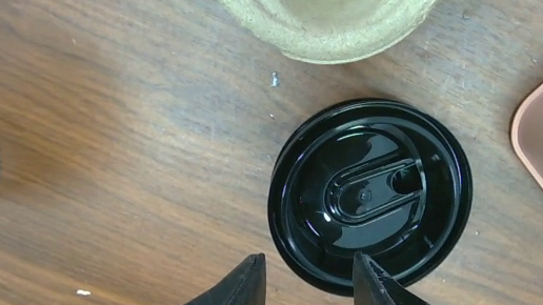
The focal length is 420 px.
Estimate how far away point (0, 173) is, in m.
0.235
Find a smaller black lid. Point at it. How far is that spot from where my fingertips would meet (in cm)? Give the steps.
Where the fingertips would meet: at (307, 257), depth ≈ 14.9 cm
Smaller black lid: at (371, 177), depth ≈ 19.1 cm
Ahead = object depth - fingertip depth = 19.1 - 14.9 = 4.2 cm
Right of the fingertips ≈ 2.9 cm
Down from the fingertips ≈ -3.2 cm
Total distance = √(ahead² + right² + down²) = √(4.2² + 2.9² + (-3.2)²) = 6.0 cm
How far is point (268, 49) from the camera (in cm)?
19.4
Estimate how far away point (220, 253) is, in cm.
23.8
